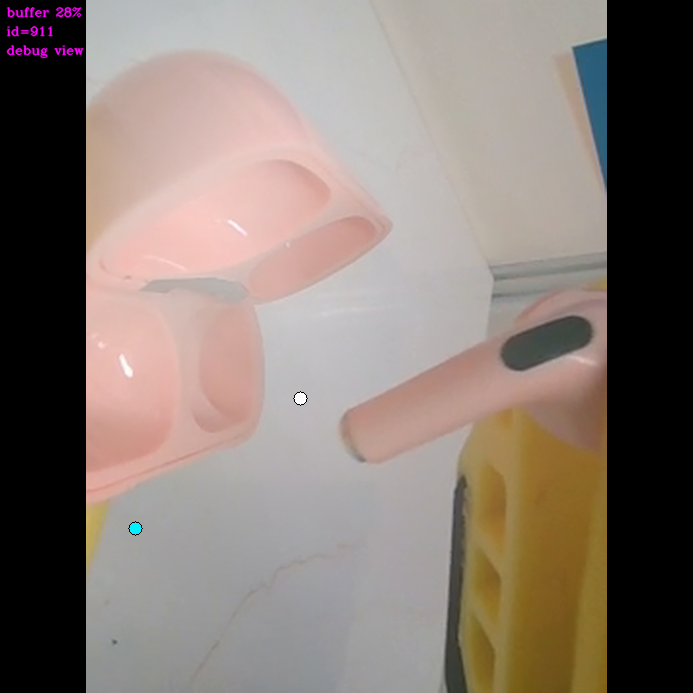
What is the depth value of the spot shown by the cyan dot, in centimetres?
Roughly 31.8 cm from the viewpoint.
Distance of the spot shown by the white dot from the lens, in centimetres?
44.8 cm from the camera.
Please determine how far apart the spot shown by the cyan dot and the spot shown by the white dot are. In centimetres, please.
About 15.1 cm apart.
